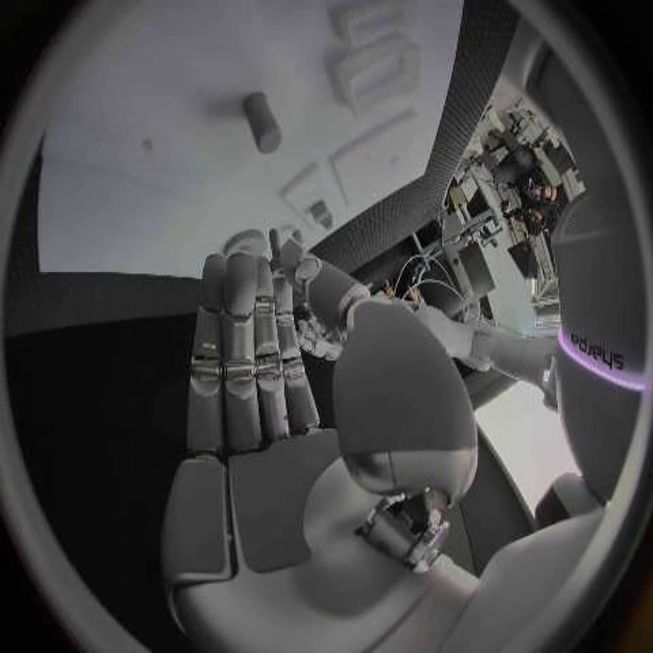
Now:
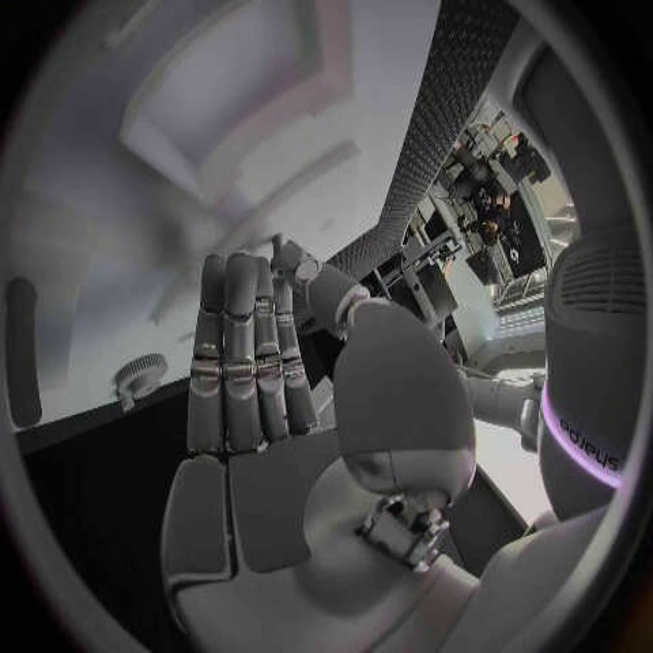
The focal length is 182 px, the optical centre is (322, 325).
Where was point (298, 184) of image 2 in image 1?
[383, 133]
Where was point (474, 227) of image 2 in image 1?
[517, 214]
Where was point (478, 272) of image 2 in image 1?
[519, 263]
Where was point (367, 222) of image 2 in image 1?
[416, 173]
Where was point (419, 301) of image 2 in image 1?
[458, 275]
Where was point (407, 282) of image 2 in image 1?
[446, 255]
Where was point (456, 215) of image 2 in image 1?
[499, 199]
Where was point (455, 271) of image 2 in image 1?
[495, 256]
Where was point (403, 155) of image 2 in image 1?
[441, 126]
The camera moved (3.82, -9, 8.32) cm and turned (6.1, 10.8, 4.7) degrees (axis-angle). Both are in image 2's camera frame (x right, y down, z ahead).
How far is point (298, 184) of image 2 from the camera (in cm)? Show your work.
Match in image 1: (383, 133)
Lens distortion: too large to triangulate
Depth by eye: about 9.9 cm
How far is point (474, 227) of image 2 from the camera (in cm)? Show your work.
Match in image 1: (517, 214)
Lens distortion: too large to triangulate
Depth by eye: about 184.1 cm
